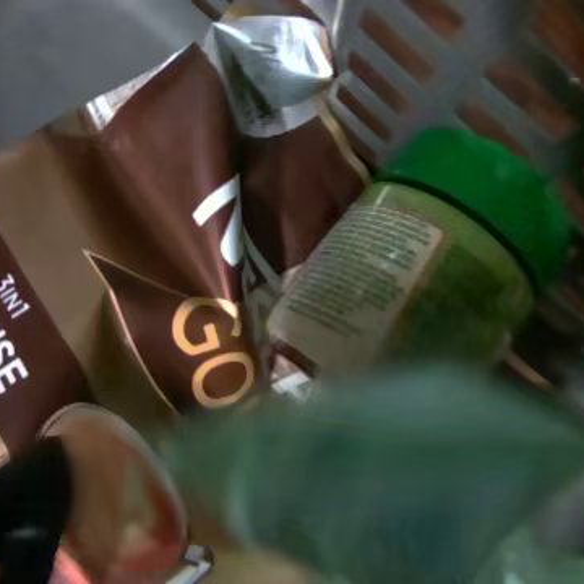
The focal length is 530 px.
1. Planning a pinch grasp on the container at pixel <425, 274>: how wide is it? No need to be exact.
7 cm
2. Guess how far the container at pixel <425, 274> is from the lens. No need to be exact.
14 cm
